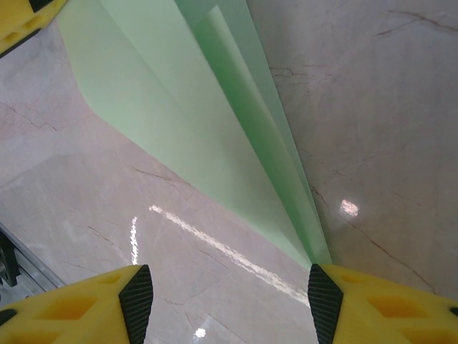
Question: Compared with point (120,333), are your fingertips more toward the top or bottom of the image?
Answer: Top.

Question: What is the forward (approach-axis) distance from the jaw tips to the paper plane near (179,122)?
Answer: ~4.0 cm.

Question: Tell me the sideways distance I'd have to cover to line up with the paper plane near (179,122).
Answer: Left by 2.0 cm.

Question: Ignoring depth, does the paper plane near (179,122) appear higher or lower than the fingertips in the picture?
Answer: Higher.

